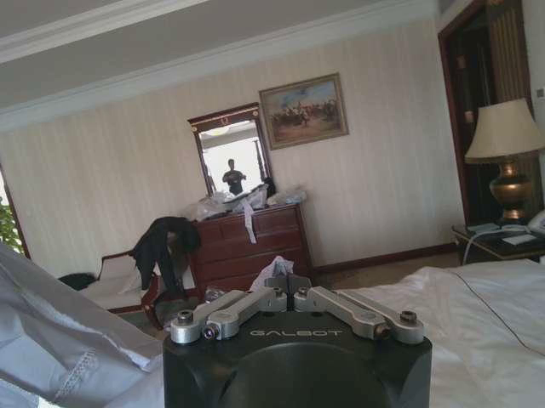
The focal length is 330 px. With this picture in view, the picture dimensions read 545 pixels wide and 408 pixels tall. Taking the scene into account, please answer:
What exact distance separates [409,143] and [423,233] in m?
0.933

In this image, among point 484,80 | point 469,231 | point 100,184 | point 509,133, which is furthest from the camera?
point 100,184

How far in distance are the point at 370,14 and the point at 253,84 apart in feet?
4.256

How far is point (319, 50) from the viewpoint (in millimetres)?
3263

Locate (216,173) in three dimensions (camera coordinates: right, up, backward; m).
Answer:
(-0.541, 0.345, -3.517)

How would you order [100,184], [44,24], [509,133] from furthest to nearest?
[100,184] > [44,24] > [509,133]

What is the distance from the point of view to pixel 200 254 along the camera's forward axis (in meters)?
3.225

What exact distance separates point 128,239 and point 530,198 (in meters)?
3.700

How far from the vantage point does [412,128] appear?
10.712ft

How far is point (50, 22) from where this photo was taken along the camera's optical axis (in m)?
2.441

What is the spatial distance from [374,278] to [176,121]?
2573 mm

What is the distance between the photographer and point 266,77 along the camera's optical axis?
3369 mm

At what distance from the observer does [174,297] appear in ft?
12.374

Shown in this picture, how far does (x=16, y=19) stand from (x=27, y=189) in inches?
86.62

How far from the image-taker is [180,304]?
140.30 inches

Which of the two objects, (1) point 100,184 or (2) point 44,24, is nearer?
(2) point 44,24

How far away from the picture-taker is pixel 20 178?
3876 mm

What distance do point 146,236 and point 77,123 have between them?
1.712 metres

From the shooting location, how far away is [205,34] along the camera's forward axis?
2943 mm

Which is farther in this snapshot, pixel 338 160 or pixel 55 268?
pixel 55 268

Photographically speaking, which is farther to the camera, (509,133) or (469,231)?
(469,231)

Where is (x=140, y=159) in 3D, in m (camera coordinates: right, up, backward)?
(-1.406, 0.520, -3.655)

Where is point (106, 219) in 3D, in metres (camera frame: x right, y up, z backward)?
(-1.850, -0.152, -3.810)
